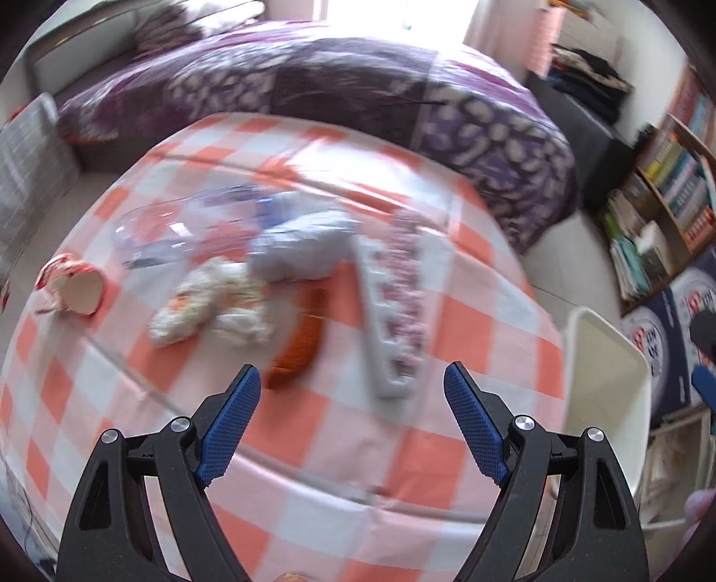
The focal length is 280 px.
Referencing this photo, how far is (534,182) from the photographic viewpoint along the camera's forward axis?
1.105 ft

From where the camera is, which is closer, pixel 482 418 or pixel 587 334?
pixel 482 418

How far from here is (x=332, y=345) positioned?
0.671 feet

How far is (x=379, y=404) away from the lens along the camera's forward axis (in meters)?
0.186

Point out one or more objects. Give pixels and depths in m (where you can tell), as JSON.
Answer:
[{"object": "orange scrap", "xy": [300, 345], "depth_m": 0.182}, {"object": "pale crumpled wad", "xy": [304, 246], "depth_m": 0.194}, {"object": "white bin", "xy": [600, 385]}, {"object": "clear wrapper", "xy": [166, 233]}, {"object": "checked tablecloth", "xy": [313, 448], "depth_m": 0.167}]

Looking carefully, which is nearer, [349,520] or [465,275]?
[349,520]

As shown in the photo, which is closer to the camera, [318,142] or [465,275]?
[465,275]

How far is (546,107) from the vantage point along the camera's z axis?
3.426ft

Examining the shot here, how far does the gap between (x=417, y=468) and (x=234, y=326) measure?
163 millimetres

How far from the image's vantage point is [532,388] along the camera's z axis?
0.198 m

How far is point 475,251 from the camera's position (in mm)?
270

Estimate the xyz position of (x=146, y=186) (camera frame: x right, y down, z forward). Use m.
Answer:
(-0.273, -0.146, 0.268)

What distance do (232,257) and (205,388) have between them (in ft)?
0.389

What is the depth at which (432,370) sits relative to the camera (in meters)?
0.201

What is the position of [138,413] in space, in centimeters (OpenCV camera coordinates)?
(-17.1, 9.3, 15.5)

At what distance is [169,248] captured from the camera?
23.0 cm

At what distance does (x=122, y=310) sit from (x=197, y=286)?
0.330 ft

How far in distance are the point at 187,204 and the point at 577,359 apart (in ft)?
1.526
